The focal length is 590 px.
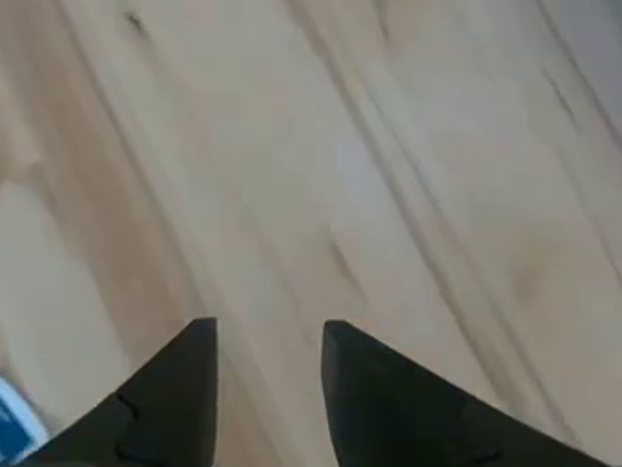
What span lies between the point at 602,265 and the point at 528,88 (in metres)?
0.06

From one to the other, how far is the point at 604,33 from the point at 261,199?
126 millimetres

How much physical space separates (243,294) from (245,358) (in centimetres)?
2.3

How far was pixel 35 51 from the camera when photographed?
22.3 cm

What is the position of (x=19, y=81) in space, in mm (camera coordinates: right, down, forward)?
(-117, -62, 223)

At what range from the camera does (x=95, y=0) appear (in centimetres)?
22.3

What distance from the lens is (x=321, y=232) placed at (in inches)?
8.37

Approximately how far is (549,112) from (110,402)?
0.611ft

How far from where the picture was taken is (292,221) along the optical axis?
0.21 metres

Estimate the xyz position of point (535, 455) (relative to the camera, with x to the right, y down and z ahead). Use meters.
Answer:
(0.022, 0.023, 0.064)

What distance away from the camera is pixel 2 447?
0.21 metres

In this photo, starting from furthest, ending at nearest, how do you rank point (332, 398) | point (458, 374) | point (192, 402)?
1. point (458, 374)
2. point (332, 398)
3. point (192, 402)

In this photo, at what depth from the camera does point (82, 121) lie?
22.0 cm

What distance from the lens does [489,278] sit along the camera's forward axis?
0.21 meters

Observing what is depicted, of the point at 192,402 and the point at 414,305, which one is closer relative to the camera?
the point at 192,402

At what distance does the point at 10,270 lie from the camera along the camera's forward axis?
217 mm

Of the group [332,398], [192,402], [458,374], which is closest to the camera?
[192,402]

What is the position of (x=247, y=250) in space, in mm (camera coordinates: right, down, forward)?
(-24, 6, 213)

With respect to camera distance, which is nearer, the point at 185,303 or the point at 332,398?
the point at 332,398

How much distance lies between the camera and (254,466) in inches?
8.16

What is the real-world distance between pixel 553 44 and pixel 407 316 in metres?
0.10

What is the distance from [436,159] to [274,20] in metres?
0.08
